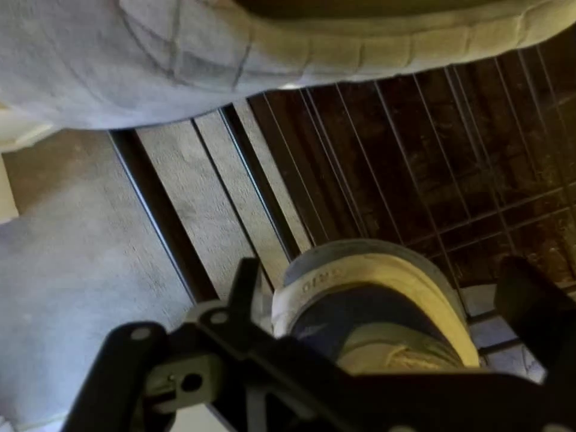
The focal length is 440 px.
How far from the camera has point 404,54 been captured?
15.0 cm

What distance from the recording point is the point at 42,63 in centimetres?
16.0

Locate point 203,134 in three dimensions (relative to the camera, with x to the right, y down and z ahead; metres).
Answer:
(-0.262, -0.253, 1.369)

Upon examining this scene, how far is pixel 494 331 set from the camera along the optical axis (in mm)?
331

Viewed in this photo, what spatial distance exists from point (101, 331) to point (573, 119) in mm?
1702

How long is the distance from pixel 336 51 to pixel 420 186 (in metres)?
0.408

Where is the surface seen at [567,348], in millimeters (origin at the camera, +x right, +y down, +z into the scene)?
(60, 28, 92)

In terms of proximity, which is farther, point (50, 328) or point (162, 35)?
point (50, 328)

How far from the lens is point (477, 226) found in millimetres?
517

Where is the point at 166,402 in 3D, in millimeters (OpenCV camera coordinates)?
(-31, 47, 112)

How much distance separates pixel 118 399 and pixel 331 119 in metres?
0.474

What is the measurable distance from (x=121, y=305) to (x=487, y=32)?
170.4 centimetres

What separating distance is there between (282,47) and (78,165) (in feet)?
5.318

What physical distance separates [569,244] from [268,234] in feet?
3.286

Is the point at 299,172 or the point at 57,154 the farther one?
the point at 57,154

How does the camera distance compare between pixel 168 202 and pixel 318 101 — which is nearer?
pixel 168 202

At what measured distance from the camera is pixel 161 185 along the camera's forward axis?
0.778ft

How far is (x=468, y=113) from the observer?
0.488 m

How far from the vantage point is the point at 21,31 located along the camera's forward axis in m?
0.155

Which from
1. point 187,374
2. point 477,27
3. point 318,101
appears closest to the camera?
point 187,374

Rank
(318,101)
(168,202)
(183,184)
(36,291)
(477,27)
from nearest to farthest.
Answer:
(477,27) → (168,202) → (318,101) → (183,184) → (36,291)

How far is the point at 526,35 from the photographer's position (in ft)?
0.491

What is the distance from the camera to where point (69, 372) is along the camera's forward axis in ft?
5.930
